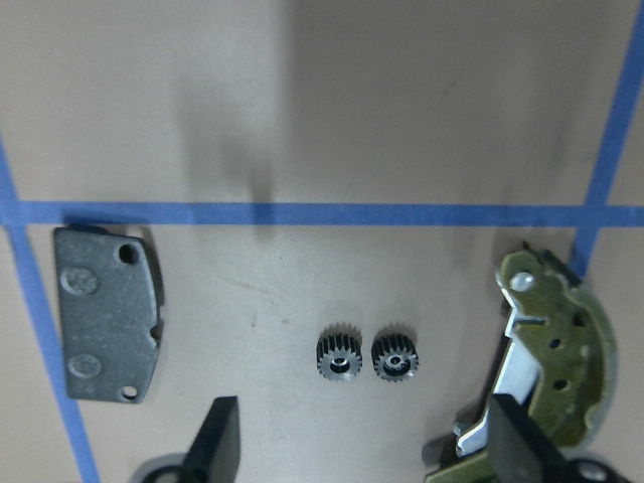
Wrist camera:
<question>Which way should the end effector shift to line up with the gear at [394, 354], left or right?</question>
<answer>From what I can see, right.</answer>
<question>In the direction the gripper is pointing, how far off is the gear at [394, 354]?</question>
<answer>Close to 2.3 inches.</answer>
